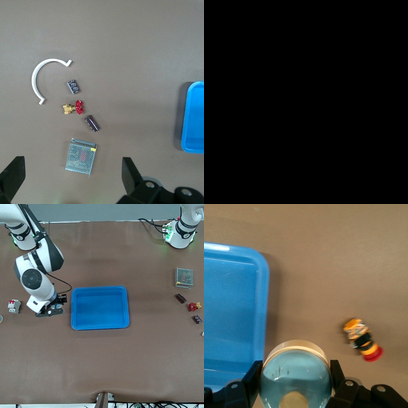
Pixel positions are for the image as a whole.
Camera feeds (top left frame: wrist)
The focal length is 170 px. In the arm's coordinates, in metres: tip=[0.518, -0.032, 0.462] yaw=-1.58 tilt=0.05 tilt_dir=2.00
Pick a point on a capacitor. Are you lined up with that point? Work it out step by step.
Capacitor: at (92, 123)
Spot straight below the gripper: (87, 106)
Error right in the picture ≈ 0.020 m
Error up in the picture ≈ -0.062 m
Picture right, in the arm's axes = (cos(yaw), sin(yaw)) = (cos(-1.58), sin(-1.58)) = (-0.009, -1.000)
Picture up, in the arm's axes = (-sin(yaw), cos(yaw)) = (1.000, -0.009)
Move = error right × picture right + error up × picture up = 0.020 × (-0.009, -1.000) + (-0.062) × (1.000, -0.009) = (-0.062, -0.019) m
Target = tip + move = (0.518, -0.032) + (-0.062, -0.019) = (0.456, -0.051) m
Distance to move = √((-0.062)² + (-0.019)²) = 0.065 m
Lined up (within 0.02 m)? 0.065 ≥ 0.02, so no
